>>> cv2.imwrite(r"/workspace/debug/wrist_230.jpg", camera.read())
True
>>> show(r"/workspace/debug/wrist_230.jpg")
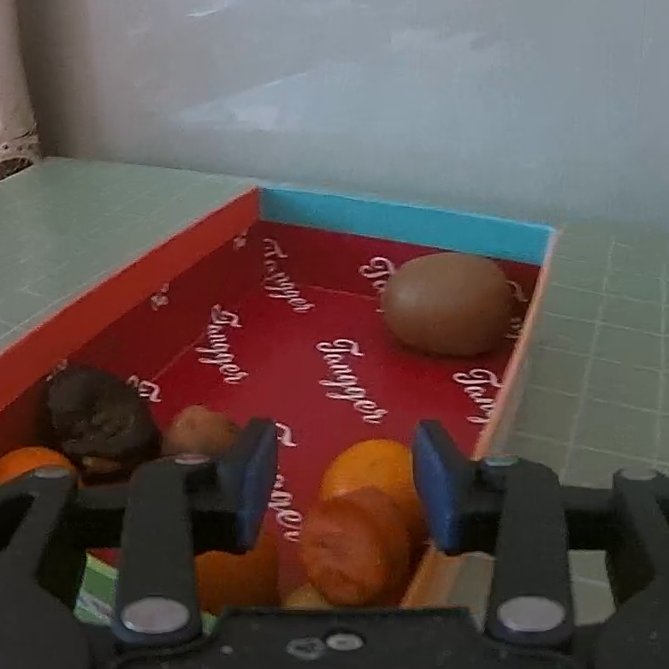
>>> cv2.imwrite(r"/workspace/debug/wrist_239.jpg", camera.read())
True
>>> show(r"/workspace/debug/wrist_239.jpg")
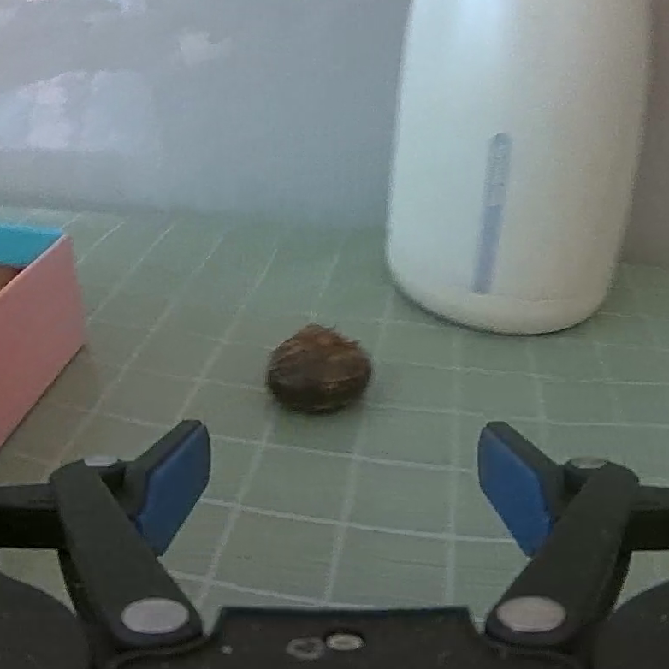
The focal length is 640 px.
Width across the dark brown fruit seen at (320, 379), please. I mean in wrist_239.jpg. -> 4.1 centimeters.
